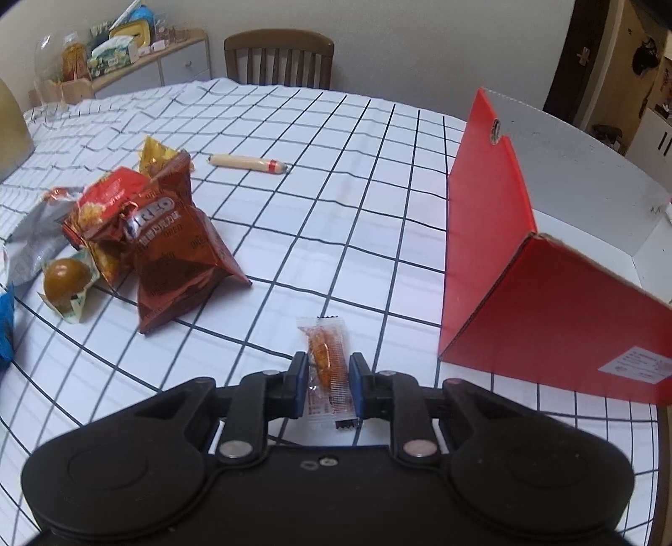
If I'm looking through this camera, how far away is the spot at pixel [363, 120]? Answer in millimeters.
372mm.
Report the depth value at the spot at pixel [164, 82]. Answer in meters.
Maybe 0.759m.
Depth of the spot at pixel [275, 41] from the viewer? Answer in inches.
The camera is 32.7in from the spot at pixel [275, 41].
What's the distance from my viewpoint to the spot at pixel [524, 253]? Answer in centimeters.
That's 10.0cm.
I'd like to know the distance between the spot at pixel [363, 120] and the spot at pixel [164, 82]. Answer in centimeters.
Roughly 83.3cm.
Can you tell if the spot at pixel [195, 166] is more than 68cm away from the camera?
No.
